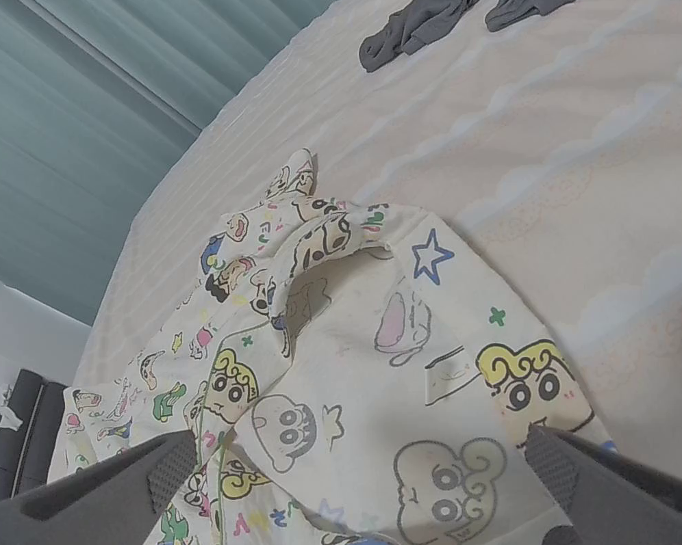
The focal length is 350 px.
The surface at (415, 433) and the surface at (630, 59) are 22 centimeters apart.
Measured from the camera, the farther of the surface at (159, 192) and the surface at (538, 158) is the surface at (159, 192).
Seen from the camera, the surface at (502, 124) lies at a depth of 19 centimeters.
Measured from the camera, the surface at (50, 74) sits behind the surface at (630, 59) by 93 centimeters.
